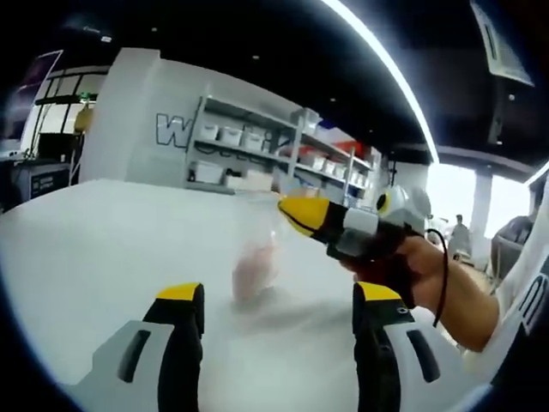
Would you say pixel (380, 167) lies more than 7.3 m from where the camera is? no
how far apart pixel (368, 322) and pixel (426, 171)
No need to be exact. Answer in a sentence. The segment joining pixel (368, 322) and pixel (426, 171) has a length of 5.2 m.
Is pixel (210, 158) more than 1.7 m from where the picture was taken? yes
